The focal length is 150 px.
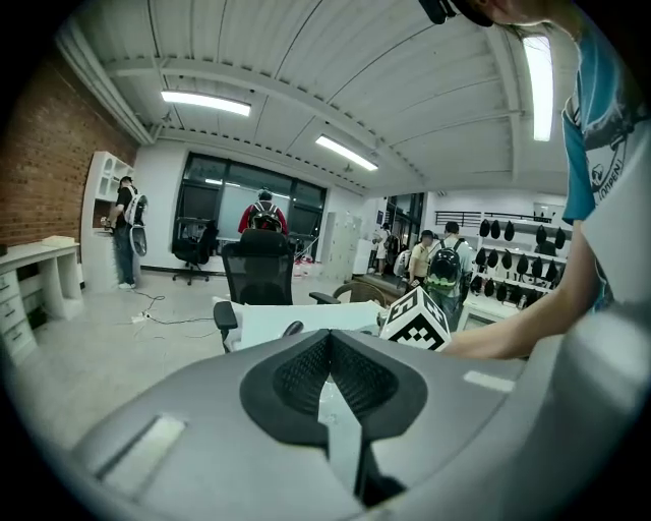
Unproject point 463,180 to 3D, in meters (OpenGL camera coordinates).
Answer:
(2.650, 1.497, -2.259)

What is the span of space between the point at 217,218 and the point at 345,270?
11.050 feet

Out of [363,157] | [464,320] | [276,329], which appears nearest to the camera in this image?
[276,329]

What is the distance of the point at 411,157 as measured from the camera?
7.604ft

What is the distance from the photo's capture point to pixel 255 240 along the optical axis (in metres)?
0.933

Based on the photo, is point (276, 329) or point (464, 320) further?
point (464, 320)

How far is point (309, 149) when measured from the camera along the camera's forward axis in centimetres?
274.2

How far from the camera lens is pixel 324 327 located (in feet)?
1.829

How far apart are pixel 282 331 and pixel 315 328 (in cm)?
12.5

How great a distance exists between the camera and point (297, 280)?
11.296 feet

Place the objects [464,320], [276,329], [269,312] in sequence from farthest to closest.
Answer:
1. [464,320]
2. [269,312]
3. [276,329]

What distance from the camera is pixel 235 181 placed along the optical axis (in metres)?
2.992

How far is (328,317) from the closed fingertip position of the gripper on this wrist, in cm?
56.7

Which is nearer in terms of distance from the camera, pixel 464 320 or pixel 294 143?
pixel 464 320

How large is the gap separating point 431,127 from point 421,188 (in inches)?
70.38

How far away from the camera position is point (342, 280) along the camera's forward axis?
4.113 meters

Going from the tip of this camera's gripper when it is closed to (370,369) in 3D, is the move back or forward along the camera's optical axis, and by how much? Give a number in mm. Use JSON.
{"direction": "back", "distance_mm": 40}

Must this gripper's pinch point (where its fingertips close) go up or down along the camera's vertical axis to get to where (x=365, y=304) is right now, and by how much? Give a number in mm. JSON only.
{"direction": "down", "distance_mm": 222}

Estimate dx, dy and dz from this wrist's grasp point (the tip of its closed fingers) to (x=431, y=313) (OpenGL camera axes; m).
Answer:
(0.113, -0.014, -0.044)

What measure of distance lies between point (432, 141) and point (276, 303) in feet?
9.671

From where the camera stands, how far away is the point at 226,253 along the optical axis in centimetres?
84.3

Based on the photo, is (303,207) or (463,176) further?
(303,207)

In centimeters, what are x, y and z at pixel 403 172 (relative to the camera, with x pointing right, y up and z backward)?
(146.9, 165.7, -263.1)

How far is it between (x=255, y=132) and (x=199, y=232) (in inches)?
92.38

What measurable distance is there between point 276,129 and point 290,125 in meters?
0.316

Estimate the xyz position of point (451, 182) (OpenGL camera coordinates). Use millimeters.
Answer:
(2499, 1510, -2465)

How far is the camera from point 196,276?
249.8 centimetres
